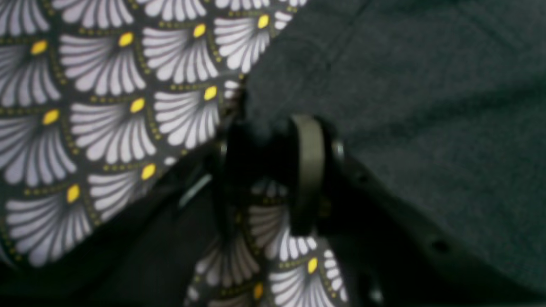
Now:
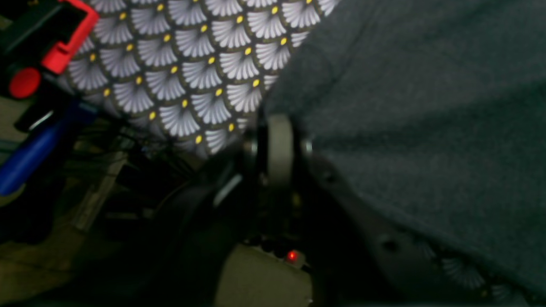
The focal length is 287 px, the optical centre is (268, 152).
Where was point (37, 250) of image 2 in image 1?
out of view
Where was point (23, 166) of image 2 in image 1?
out of view
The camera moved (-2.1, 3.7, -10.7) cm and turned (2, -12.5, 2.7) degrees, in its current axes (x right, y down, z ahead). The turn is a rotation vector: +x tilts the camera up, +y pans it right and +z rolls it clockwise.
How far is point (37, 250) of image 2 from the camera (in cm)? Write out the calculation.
In image 1: out of view, so can't triangulate
Depth: about 93.3 cm
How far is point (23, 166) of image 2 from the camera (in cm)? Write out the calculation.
In image 1: out of view, so can't triangulate
Depth: about 25.0 cm
